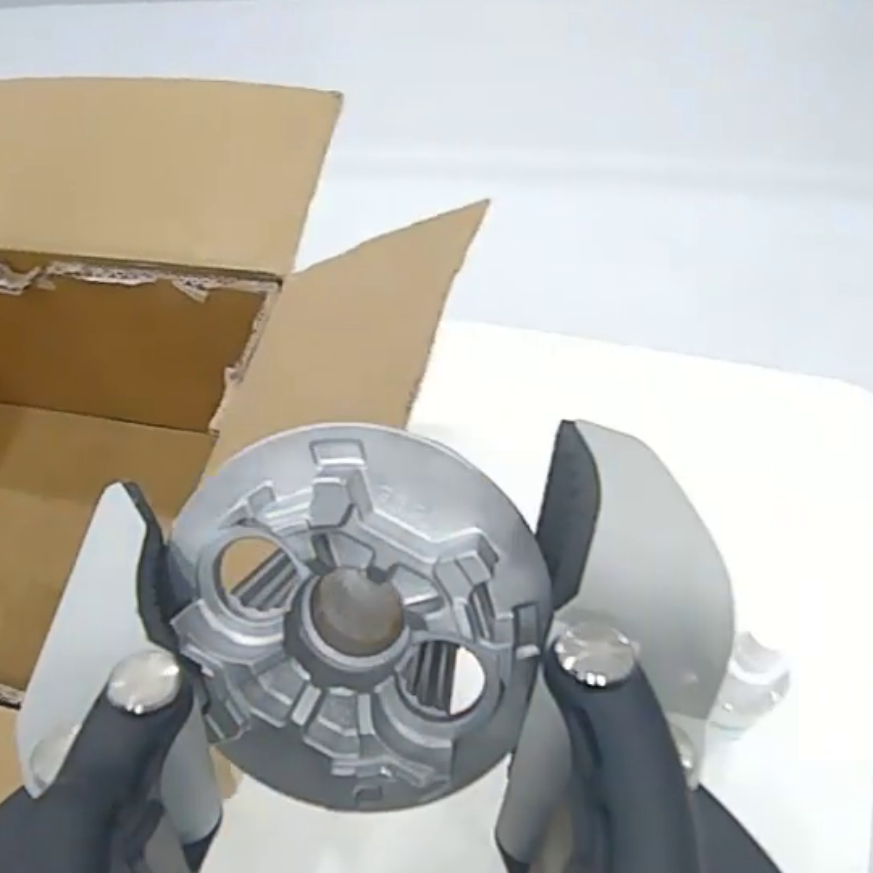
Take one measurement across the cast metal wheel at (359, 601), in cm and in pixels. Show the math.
True size ≈ 5.5 cm
Edges: (359, 426), (359, 809)
Size in pixels = 809 − 426 = 383 px
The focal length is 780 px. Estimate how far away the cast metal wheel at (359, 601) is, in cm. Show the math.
Depth = focal length × true size ÷ size in pixels = 780 × 5.5 ÷ 383 = 11.2 cm
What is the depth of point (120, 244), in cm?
42.1
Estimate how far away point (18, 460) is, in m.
0.555
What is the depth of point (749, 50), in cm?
165.5
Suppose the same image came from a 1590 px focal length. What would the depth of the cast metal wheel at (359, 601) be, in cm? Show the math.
Depth = focal length × true size ÷ size in pixels = 1590 × 5.5 ÷ 383 = 22.8 cm
